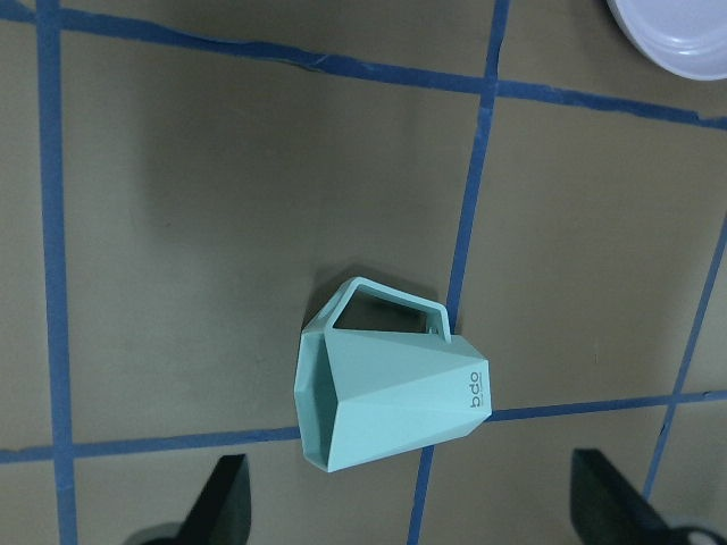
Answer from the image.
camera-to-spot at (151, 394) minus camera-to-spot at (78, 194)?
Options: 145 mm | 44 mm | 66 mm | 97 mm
44 mm
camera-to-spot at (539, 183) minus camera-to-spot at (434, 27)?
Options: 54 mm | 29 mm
54 mm
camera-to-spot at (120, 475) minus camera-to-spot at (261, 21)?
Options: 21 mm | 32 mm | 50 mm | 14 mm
50 mm
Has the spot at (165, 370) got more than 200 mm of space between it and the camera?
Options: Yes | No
Yes
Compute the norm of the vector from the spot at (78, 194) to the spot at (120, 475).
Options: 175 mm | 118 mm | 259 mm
175 mm
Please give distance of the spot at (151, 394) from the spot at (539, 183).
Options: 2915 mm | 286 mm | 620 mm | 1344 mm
286 mm
